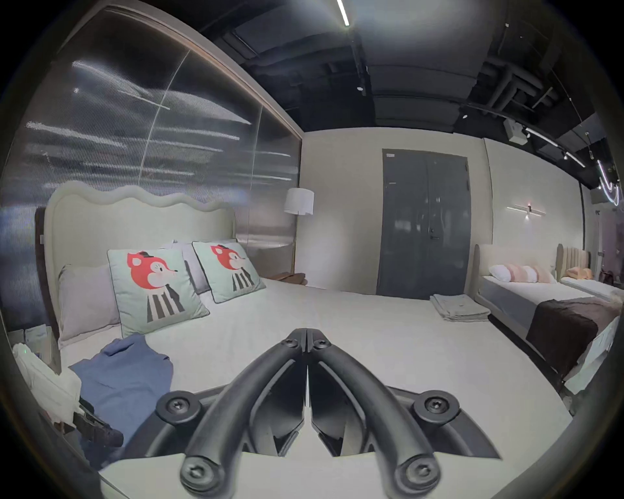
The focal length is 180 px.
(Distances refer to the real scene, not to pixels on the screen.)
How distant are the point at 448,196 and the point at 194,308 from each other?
10.438 ft

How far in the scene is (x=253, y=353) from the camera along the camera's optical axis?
0.523 m

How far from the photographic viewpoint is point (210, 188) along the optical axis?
1372 mm

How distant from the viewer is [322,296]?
1.153m

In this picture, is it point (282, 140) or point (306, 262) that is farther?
point (306, 262)

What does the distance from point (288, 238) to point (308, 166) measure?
50.97 inches

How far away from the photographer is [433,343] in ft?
1.852

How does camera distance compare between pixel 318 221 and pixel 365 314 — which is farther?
pixel 318 221

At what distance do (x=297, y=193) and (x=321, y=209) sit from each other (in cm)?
81.5

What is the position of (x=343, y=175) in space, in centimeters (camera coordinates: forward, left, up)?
(275.8, -50.2, 118.7)

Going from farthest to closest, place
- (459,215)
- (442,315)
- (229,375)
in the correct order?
(459,215), (442,315), (229,375)

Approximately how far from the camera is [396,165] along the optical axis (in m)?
2.459

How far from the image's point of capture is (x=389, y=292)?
2619mm

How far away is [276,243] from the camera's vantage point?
96.98 inches

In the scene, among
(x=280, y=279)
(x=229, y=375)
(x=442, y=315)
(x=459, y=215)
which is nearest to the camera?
(x=229, y=375)

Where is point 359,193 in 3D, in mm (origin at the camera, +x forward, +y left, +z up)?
(2691, -724, 876)

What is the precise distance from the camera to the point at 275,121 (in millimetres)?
2157

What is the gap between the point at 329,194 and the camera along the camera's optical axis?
112.29 inches

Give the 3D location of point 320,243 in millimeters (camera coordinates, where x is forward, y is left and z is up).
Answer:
(2936, -130, 118)

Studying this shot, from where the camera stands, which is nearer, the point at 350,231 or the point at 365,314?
the point at 365,314

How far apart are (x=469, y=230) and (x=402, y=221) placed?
3.646ft

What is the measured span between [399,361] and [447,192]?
275.2cm

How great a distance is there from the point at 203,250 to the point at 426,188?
2.875m
